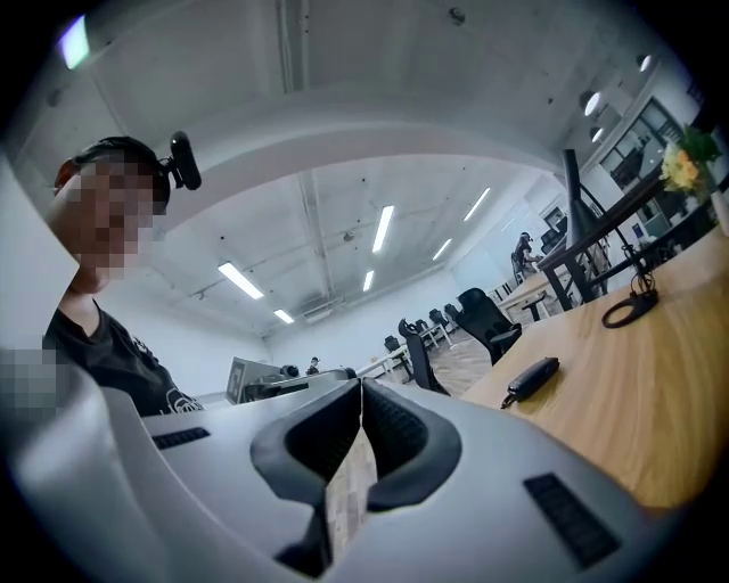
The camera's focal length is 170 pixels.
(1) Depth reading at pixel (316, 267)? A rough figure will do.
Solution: 4.1 m
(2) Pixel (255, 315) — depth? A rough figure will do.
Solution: 4.4 m
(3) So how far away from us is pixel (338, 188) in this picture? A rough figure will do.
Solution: 2.7 m
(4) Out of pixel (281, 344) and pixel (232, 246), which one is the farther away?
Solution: Pixel (281, 344)
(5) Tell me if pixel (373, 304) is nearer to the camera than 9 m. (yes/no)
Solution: Yes
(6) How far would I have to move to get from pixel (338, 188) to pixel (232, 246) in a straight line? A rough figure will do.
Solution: 2.0 m
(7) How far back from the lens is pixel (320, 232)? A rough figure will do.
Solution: 3.2 m
